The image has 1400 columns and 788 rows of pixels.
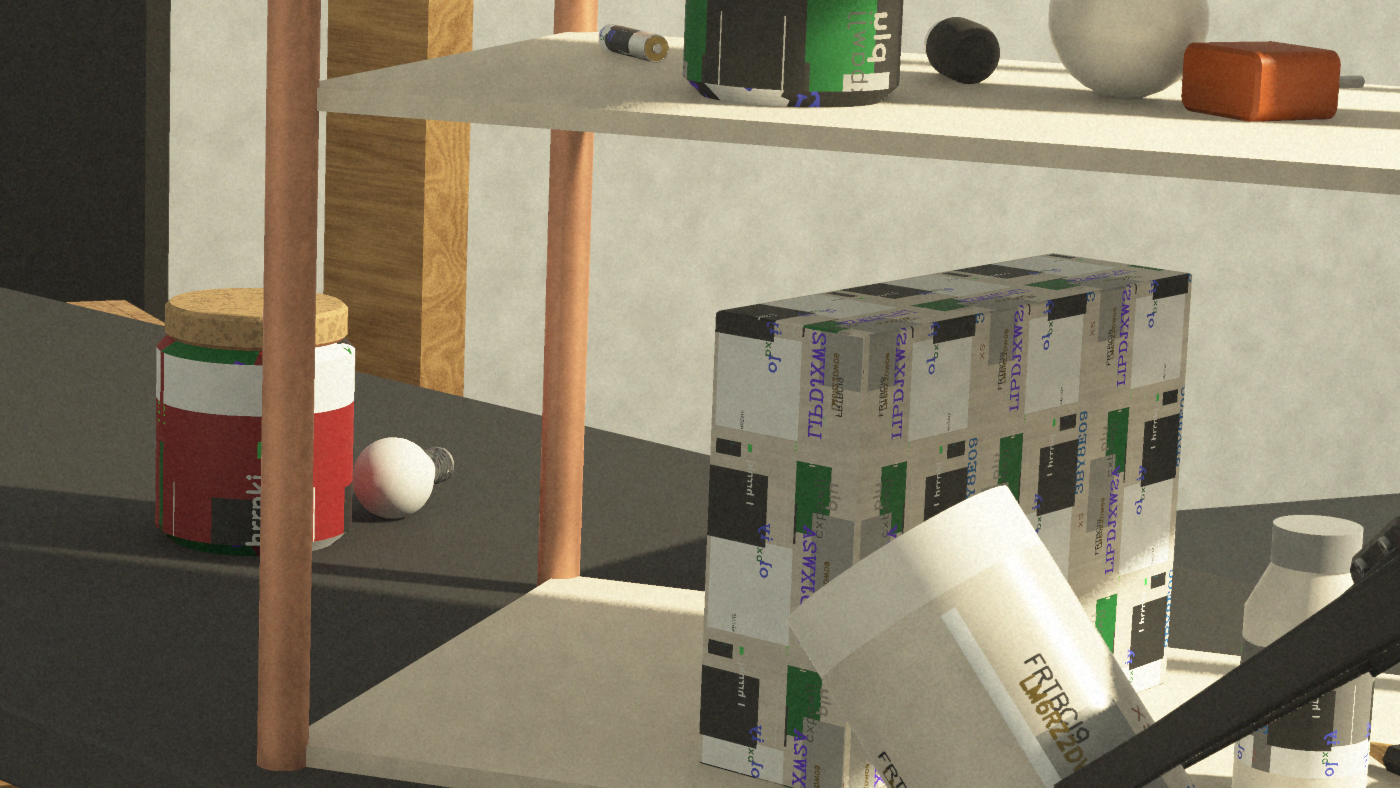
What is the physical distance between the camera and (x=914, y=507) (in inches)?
45.13

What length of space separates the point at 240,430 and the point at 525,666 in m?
0.23

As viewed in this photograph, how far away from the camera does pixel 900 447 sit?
113.4cm

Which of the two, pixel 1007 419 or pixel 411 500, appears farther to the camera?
pixel 411 500

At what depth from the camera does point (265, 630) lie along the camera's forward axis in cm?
116.8

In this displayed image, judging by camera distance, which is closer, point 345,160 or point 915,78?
point 915,78

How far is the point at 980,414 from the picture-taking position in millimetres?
1170

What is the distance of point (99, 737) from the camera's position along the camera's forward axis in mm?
1206

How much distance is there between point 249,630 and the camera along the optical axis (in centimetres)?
135.4

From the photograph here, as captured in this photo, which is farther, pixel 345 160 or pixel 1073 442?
pixel 345 160

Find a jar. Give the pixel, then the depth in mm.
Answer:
(229,421), 1456 mm

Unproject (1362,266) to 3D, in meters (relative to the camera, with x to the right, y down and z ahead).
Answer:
(1.007, -0.194, 5.169)

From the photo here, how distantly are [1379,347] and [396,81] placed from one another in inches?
165.56

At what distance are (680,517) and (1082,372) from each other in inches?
15.49

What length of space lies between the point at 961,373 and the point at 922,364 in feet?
0.08

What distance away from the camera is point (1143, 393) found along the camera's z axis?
1.25 meters

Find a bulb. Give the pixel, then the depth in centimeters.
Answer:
(398, 476), 153.3 centimeters

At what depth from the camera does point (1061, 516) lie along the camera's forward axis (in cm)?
122.1

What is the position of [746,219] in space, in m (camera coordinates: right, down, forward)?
(0.064, -0.241, 4.691)
